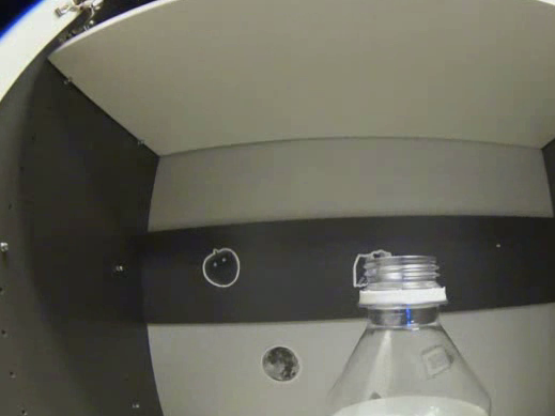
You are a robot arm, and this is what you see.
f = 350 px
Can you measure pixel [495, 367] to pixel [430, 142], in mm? 271 millimetres
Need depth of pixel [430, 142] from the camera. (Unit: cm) 33 centimetres
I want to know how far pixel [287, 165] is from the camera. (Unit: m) 0.35 metres
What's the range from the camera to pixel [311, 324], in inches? 12 inches
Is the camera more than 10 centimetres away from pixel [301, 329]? yes
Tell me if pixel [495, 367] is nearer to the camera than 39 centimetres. yes
